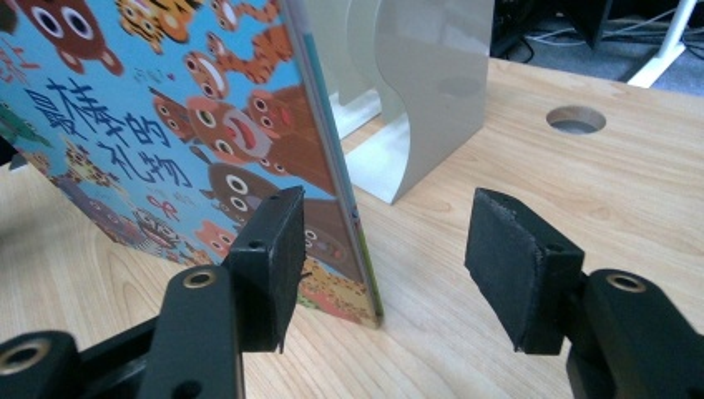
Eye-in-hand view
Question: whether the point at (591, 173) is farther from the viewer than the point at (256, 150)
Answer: yes

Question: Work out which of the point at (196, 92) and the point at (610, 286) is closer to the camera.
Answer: The point at (610, 286), by the look of it.

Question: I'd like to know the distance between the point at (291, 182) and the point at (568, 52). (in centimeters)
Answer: Roughly 194.8 cm in a straight line.

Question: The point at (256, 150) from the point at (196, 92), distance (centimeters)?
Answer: Estimated: 3.2 cm.

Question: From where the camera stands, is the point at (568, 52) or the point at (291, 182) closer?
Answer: Pretty sure it's the point at (291, 182).

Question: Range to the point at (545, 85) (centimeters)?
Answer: It's about 39.4 cm away.

